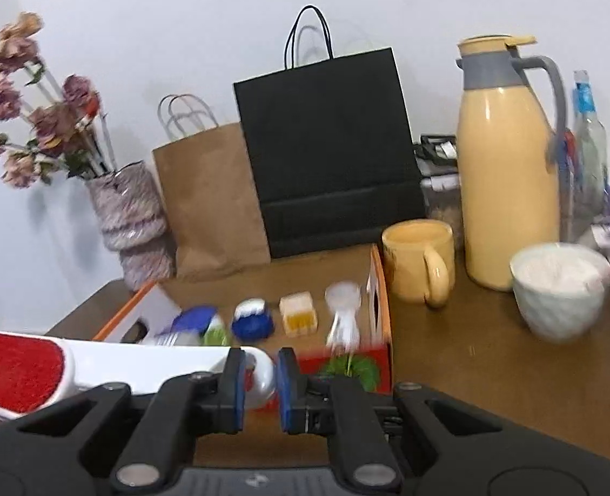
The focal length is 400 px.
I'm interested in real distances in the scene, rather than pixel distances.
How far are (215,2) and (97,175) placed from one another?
15.50 inches

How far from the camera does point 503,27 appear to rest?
550 mm

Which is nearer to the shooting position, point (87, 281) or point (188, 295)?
point (188, 295)

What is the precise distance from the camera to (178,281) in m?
0.568

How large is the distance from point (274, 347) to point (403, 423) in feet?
1.300

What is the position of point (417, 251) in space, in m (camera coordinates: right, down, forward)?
(0.136, 0.004, 0.474)

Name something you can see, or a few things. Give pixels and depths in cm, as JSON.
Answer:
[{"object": "red cardboard box", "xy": [382, 305], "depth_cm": 37.0}, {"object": "blue cap", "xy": [252, 319], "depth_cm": 49.8}, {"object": "yellow thermos", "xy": [506, 175], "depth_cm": 42.3}, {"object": "yellow block", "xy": [298, 314], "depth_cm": 47.4}, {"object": "white bowl", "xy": [560, 289], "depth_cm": 33.4}, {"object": "yellow mug", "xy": [417, 262], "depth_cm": 47.9}]

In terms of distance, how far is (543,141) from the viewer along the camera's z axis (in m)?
0.400

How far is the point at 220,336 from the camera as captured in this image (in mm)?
468

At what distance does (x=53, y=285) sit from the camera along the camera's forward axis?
93.6cm

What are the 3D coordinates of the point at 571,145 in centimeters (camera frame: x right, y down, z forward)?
(45.1, -17.3, 55.0)

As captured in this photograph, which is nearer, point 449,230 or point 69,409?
point 69,409

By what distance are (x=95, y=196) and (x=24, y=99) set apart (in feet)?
1.251

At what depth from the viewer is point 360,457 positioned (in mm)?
61

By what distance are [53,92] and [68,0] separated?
0.217 metres

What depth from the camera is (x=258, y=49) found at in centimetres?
63.9

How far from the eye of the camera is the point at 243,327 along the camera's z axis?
48.8 cm

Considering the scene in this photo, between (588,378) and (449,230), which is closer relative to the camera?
(588,378)
